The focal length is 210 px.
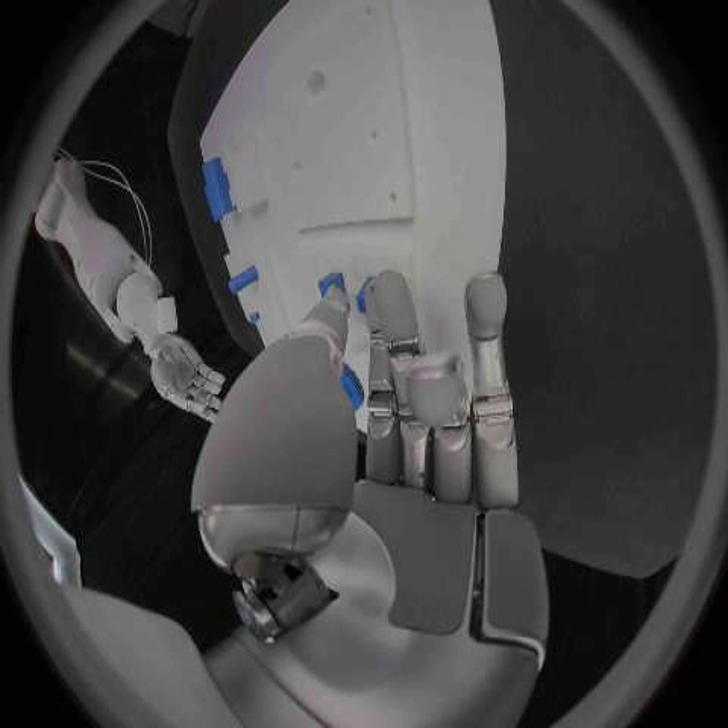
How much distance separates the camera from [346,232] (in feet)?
0.46

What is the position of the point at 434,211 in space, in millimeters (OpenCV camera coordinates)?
(38, -69, 100)

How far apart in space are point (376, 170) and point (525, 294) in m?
0.10

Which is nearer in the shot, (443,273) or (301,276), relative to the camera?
(443,273)

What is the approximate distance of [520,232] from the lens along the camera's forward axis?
7.9 cm

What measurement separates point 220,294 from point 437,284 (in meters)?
0.62

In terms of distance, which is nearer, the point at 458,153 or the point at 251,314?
the point at 458,153

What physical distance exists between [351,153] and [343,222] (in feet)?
0.12

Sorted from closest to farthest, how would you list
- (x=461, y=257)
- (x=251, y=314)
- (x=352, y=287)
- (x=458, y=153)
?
(x=458, y=153) → (x=461, y=257) → (x=352, y=287) → (x=251, y=314)

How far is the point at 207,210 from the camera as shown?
30.2 centimetres

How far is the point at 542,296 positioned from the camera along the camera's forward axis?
0.09 meters

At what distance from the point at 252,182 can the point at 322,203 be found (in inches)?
4.06

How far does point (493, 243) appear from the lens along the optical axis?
3.56 inches

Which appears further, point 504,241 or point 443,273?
point 443,273

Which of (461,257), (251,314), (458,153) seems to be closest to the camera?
(458,153)

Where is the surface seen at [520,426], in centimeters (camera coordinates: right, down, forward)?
(12.1, 3.9, 13.4)

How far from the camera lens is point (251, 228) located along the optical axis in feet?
0.70

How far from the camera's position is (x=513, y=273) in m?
0.09

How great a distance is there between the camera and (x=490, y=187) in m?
0.08

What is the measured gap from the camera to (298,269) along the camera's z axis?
0.19 metres

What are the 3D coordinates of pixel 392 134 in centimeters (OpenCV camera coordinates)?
(1.3, -9.6, 8.2)

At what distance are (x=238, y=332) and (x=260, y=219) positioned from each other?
0.46 metres

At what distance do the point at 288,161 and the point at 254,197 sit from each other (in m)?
0.07
